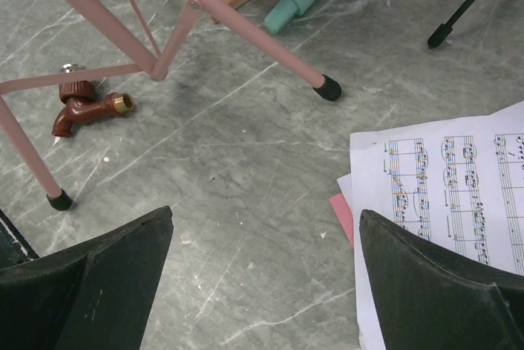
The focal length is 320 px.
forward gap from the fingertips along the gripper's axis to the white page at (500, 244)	0.040 m
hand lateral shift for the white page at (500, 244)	right: 0.183 m
